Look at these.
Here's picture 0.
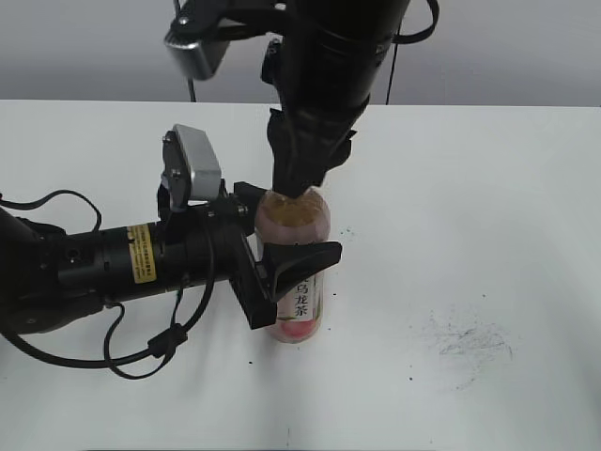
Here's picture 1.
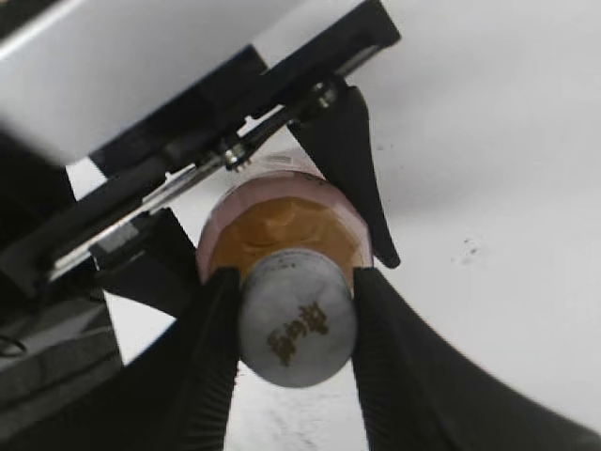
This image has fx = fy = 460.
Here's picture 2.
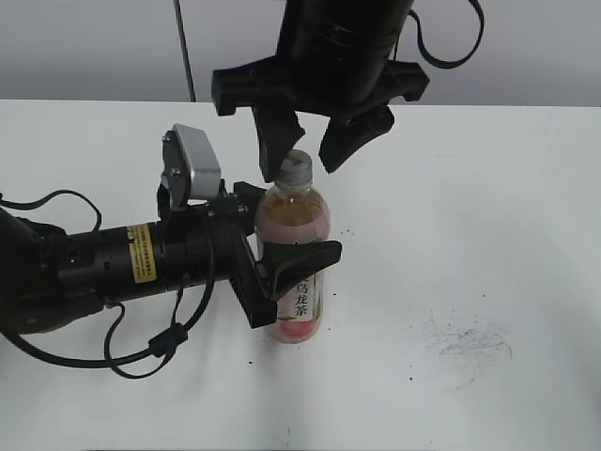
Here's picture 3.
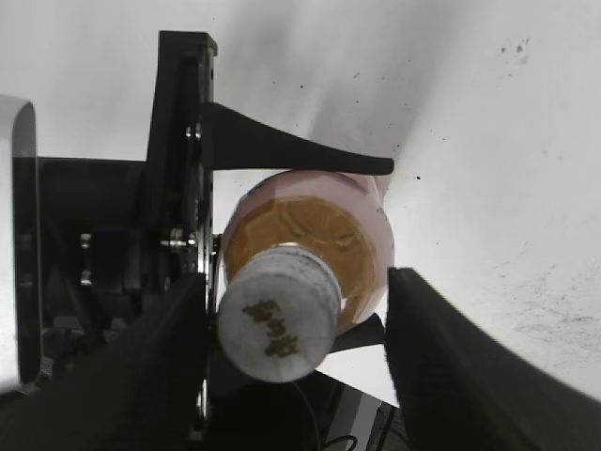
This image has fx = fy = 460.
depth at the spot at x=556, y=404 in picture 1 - 35 cm
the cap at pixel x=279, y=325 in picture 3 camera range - 11 cm
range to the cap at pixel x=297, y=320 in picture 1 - 10 cm
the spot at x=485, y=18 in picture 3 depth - 28 cm
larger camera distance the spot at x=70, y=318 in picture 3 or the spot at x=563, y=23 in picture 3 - the spot at x=563, y=23 in picture 3
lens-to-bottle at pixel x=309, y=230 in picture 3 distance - 14 cm
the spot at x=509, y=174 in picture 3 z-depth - 30 cm
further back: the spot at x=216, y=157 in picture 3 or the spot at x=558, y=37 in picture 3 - the spot at x=558, y=37 in picture 3
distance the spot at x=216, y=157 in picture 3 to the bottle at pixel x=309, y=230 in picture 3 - 4 cm
